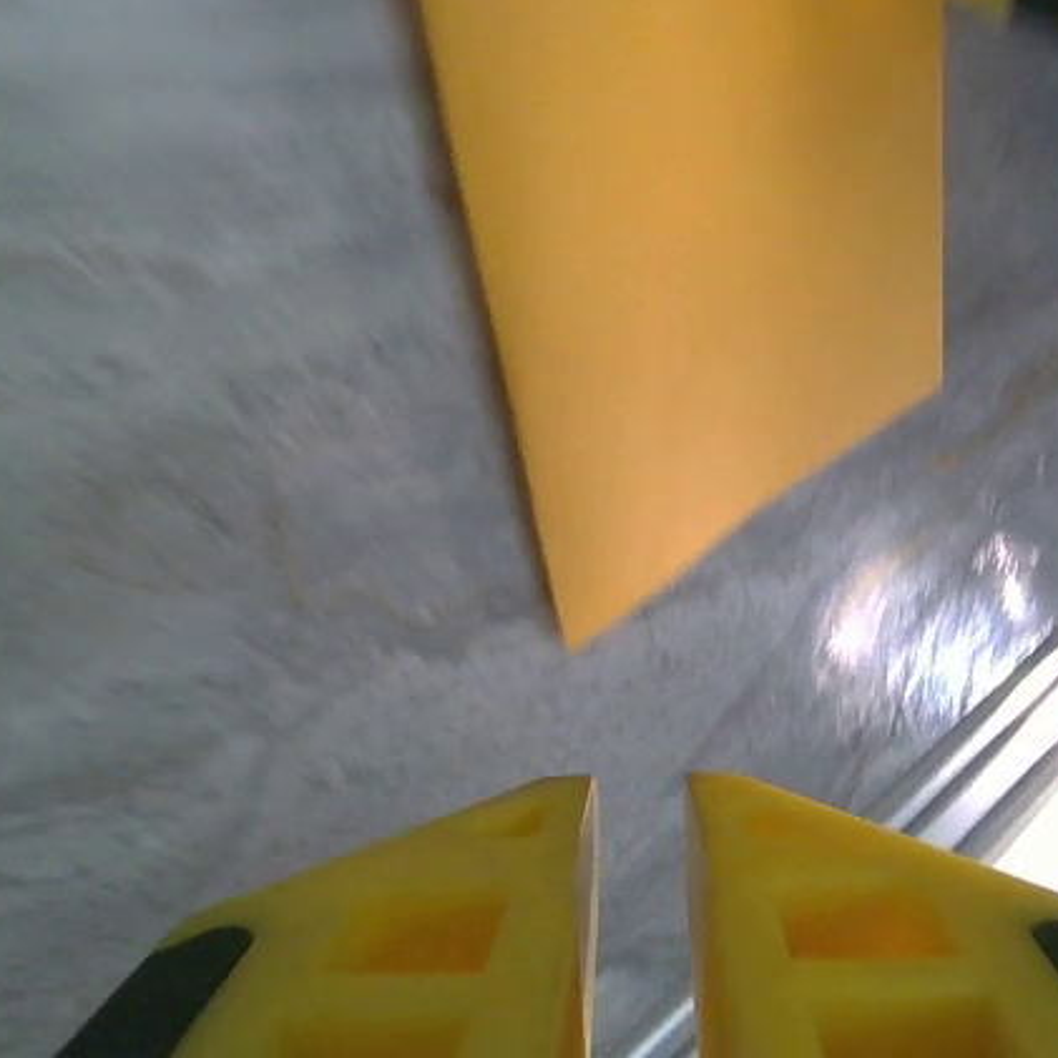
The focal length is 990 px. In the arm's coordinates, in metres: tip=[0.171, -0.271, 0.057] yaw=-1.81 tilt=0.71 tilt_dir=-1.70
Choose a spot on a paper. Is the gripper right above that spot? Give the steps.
Paper: pixel (687, 59)
Spot straight below the gripper: (393, 623)
Offset right in the image ≈ 0.049 m
Offset up in the image ≈ 0.069 m
Image right, in the arm's axes = (cos(yaw), sin(yaw)) = (cos(-1.81), sin(-1.81)) = (-0.237, -0.972)
Image up, in the arm's axes = (-sin(yaw), cos(yaw)) = (0.972, -0.237)
Move = offset right × image right + offset up × image up = 0.049 × (-0.237, -0.972) + 0.069 × (0.972, -0.237) = (0.055, -0.064) m
Target = tip + move = (0.171, -0.271) + (0.055, -0.064) = (0.226, -0.335) m
Distance to move = √(0.055² + (-0.064)²) = 0.084 m
Lined up (within 0.02 m)? 0.084 ≥ 0.02, so no
